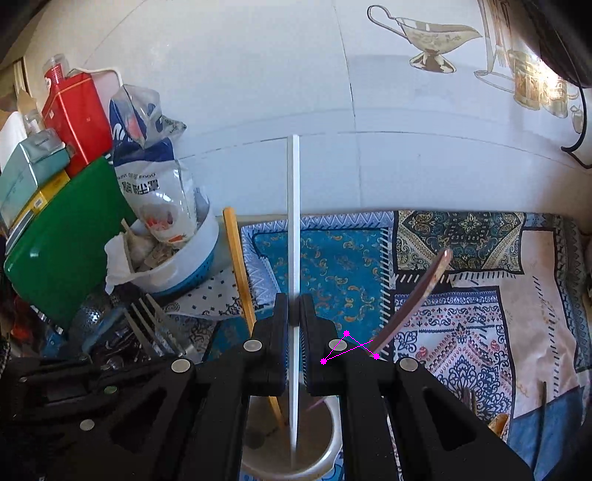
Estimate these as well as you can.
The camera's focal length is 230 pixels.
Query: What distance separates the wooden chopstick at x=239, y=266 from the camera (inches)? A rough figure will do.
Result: 5 inches
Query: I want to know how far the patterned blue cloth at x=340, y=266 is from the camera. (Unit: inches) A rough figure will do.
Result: 13 inches
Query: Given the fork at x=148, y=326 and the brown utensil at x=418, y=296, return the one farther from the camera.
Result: the fork
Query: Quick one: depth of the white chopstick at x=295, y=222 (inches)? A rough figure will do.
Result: 5 inches
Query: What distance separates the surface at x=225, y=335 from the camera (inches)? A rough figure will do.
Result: 11 inches
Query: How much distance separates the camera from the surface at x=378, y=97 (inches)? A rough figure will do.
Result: 8 inches
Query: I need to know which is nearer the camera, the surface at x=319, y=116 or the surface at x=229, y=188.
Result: the surface at x=319, y=116
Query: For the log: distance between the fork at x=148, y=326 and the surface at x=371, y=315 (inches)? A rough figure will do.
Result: 12 inches
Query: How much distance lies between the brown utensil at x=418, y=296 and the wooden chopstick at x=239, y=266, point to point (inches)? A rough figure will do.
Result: 4 inches
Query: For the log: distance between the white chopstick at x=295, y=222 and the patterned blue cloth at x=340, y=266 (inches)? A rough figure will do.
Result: 9 inches
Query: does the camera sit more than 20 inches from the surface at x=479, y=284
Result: no
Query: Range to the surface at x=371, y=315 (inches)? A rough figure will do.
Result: 10 inches
